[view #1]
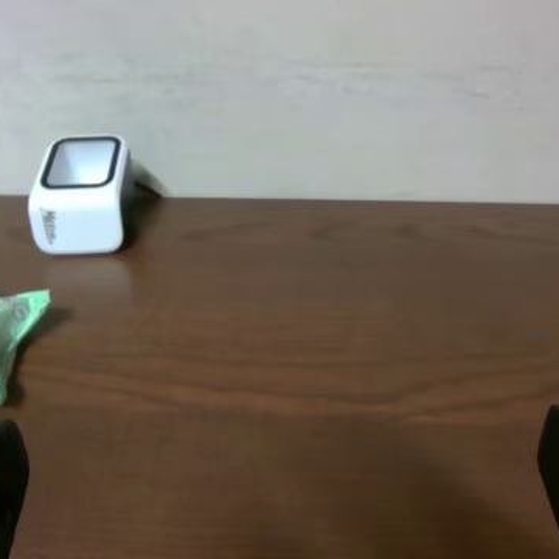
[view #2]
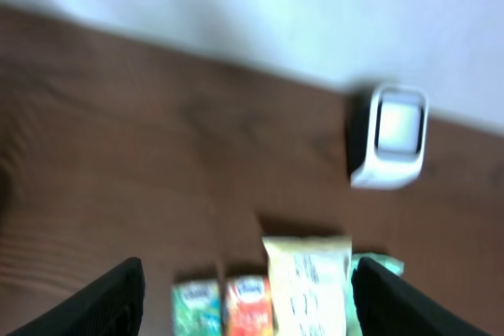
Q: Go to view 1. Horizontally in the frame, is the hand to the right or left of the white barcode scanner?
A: right
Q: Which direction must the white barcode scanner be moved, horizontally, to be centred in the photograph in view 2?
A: left
